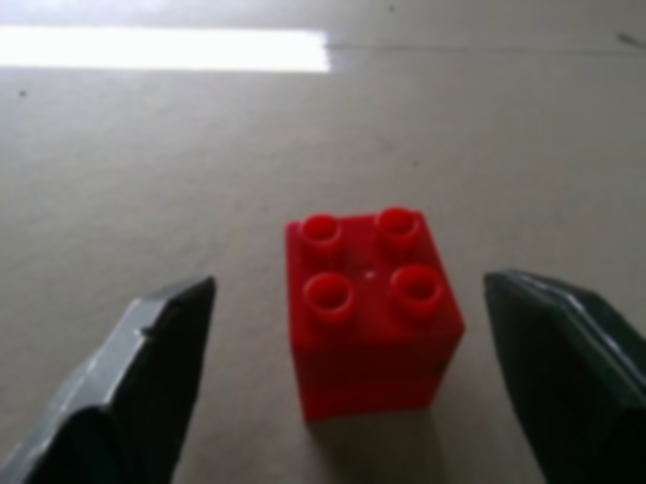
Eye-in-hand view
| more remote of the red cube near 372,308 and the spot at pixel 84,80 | The spot at pixel 84,80 |
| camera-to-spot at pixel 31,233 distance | 0.139 m |
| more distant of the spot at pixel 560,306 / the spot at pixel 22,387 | The spot at pixel 22,387 |
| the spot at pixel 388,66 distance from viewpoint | 0.205 m |
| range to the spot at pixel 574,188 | 0.144 m |
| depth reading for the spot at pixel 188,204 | 0.147 m |
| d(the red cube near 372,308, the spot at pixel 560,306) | 0.033 m |
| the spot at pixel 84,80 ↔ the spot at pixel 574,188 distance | 0.233 m |
